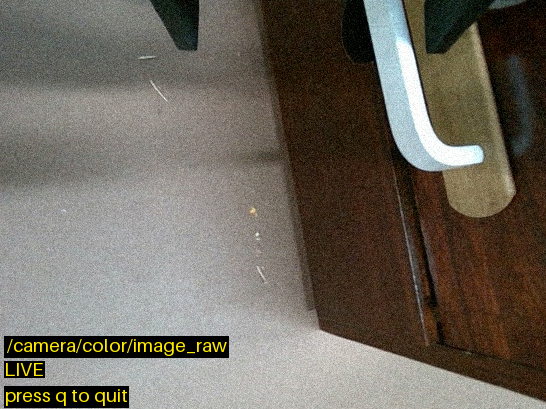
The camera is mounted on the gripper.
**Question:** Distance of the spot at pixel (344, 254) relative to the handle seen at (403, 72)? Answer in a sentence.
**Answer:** As the crow flies, the handle seen at (403, 72) to the spot at pixel (344, 254) is 5.0 inches.

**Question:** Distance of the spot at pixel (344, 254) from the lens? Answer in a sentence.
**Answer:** Along the camera's viewing axis, the spot at pixel (344, 254) is 9.3 inches out.

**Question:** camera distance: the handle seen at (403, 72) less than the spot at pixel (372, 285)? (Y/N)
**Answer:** Y

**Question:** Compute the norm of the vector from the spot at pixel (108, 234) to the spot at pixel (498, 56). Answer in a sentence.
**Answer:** Taking depth into account, the spot at pixel (108, 234) and the spot at pixel (498, 56) are 8.5 inches apart.

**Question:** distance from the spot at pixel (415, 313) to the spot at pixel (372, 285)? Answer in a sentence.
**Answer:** The 3D distance between the spot at pixel (415, 313) and the spot at pixel (372, 285) comes to 1.3 inches.

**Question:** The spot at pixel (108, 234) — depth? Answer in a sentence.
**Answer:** In this image, the depth of the spot at pixel (108, 234) is roughly 9.2 inches.

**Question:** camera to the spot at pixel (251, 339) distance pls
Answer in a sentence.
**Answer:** In camera coordinates, the spot at pixel (251, 339) has a depth of 10.2 inches.

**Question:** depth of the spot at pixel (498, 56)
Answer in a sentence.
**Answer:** In this image, the depth of the spot at pixel (498, 56) is roughly 5.2 inches.

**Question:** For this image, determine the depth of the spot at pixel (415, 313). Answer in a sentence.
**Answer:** In camera coordinates, the spot at pixel (415, 313) has a depth of 7.3 inches.

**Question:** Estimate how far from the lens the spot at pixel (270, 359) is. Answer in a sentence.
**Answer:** In camera coordinates, the spot at pixel (270, 359) has a depth of 10.3 inches.

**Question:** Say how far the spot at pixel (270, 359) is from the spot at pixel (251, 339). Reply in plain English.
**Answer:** Straight-line distance, the spot at pixel (270, 359) to the spot at pixel (251, 339): 0.8 inches.

